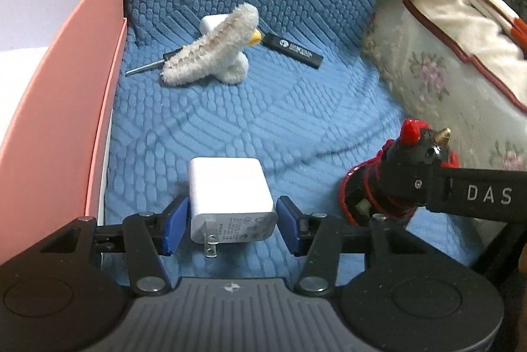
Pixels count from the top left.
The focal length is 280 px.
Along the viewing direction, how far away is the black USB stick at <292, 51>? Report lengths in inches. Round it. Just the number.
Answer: 14
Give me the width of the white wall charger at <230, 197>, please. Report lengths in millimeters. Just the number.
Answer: 44
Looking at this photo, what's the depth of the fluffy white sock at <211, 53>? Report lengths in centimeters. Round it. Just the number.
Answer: 26
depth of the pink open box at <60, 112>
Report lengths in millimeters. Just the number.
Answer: 114
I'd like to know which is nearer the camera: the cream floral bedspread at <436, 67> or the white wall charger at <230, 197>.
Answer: white wall charger
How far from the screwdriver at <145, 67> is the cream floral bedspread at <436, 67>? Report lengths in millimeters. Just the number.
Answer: 350
